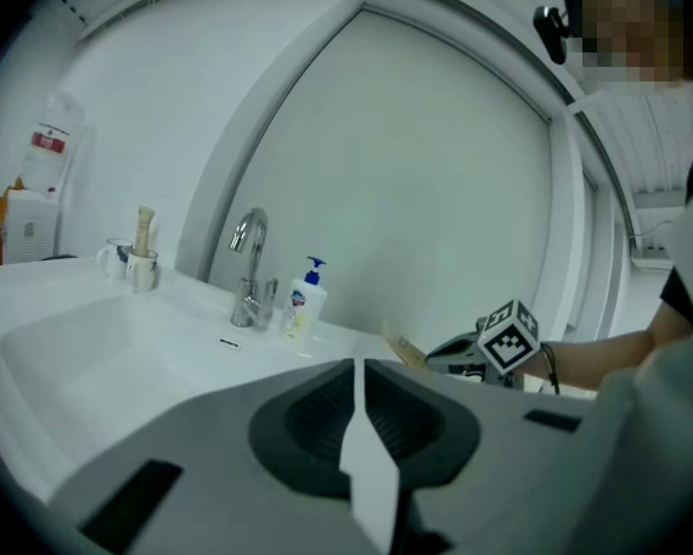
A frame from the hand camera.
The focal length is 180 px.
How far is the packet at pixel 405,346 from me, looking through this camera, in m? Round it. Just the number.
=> 0.33
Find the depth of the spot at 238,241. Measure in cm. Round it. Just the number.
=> 25
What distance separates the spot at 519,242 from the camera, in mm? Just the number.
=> 704
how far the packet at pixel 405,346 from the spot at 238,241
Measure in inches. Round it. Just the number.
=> 13
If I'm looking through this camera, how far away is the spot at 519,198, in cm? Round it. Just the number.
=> 68
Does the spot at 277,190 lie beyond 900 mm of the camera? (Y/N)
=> N.
